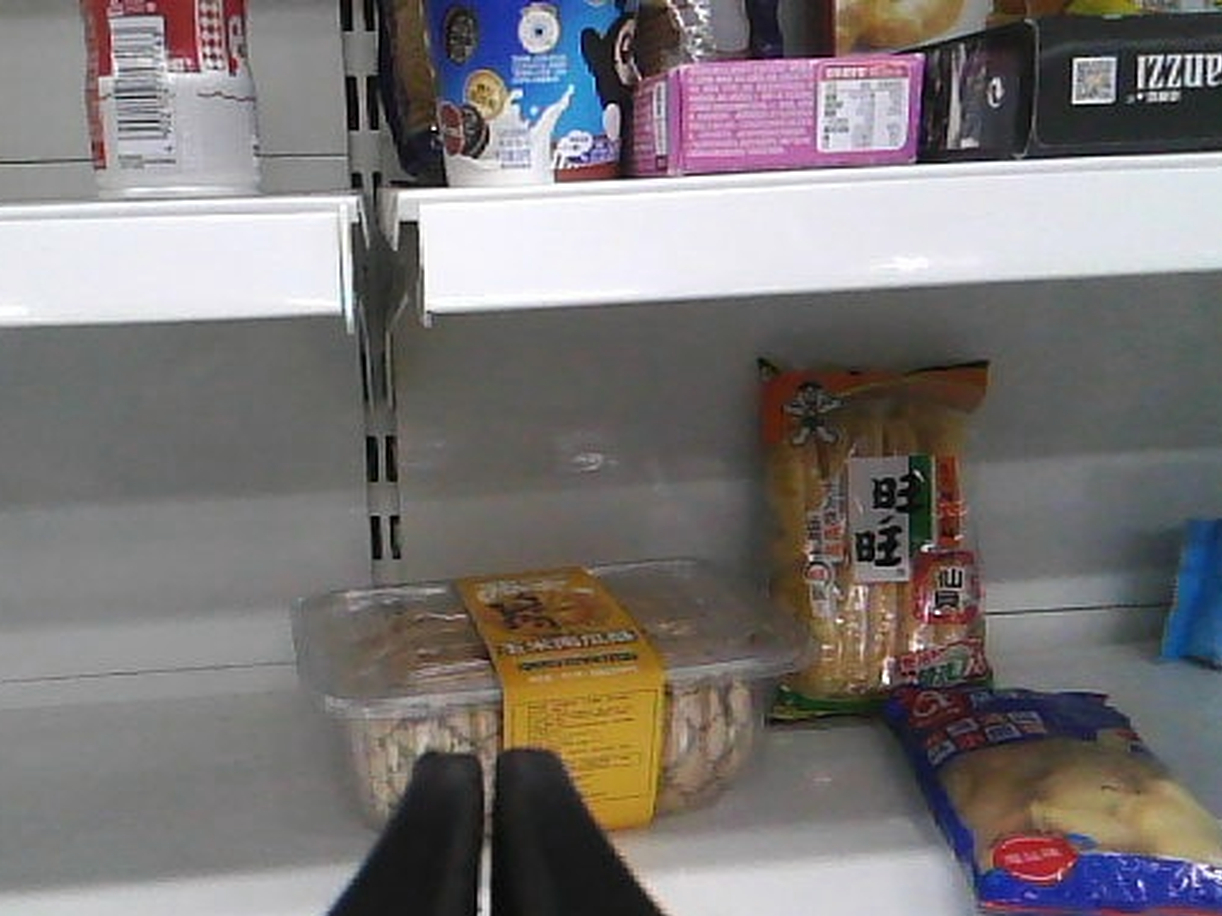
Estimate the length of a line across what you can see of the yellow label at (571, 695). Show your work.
True span ≈ 7.3 cm
Edges: (506, 715), (663, 669)
Apparent span = √((663 - 506)² + (715 - 669)²) = 164 px
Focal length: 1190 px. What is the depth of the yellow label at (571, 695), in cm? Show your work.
Distance = focal length · true span / apparent span = 1190 · 7.3 / 164 = 53.0 cm
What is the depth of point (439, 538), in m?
0.724
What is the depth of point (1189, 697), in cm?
69.4
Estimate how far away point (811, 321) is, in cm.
70.9
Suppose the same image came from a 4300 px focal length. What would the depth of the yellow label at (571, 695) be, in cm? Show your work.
Distance = focal length · true span / apparent span = 4300 · 7.3 / 164 = 191.4 cm
